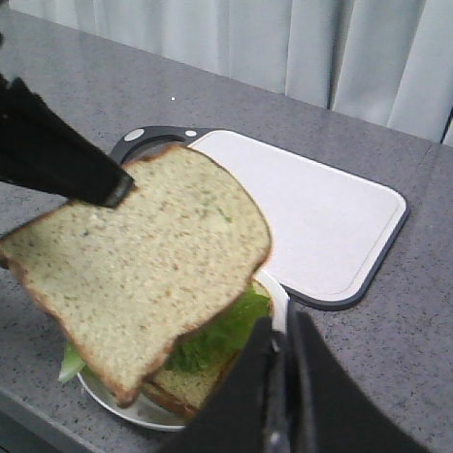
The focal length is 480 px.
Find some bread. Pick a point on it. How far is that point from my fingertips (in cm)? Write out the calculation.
Where the fingertips would meet: at (286, 352), depth ≈ 11.7 cm
Bread: at (132, 275), depth ≈ 26.6 cm
Forward = object depth - fingertip depth = 26.6 - 11.7 = 14.9 cm
Right of the fingertips ≈ -8.2 cm
Down from the fingertips ≈ -0.2 cm
Total distance = sqrt(forward^2 + right^2 + down^2) = sqrt(14.9^2 + (-8.2)^2 + (-0.2)^2) = 17.0 cm
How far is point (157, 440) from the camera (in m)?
0.34
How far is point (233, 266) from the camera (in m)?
0.28
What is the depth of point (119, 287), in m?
0.26
